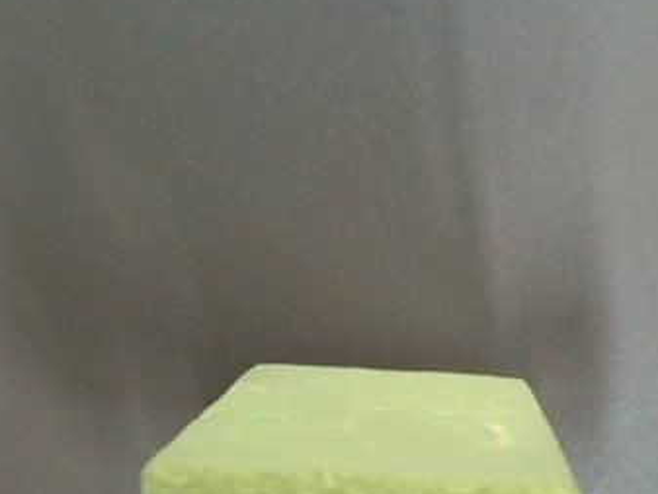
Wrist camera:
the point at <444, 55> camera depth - 0.17 m
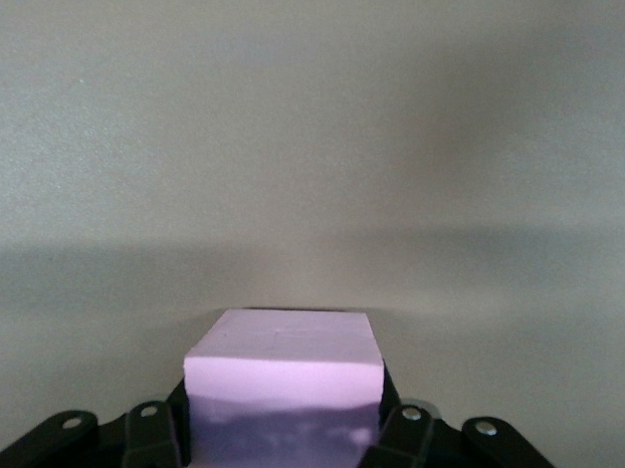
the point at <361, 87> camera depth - 0.19 m
